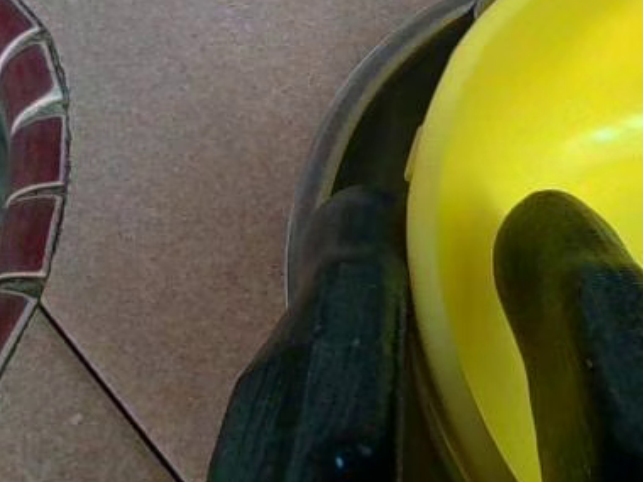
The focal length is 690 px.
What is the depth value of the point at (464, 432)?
7.6 cm
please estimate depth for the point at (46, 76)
17.4 cm
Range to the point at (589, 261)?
7.3 cm
